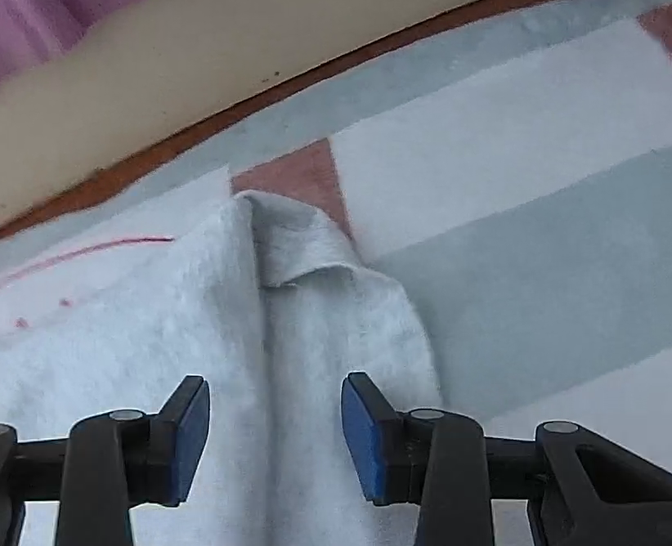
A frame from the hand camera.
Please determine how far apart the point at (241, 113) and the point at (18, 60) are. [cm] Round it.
about 10 centimetres

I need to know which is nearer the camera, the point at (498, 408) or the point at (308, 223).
the point at (498, 408)

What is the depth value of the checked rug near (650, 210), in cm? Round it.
about 16 centimetres

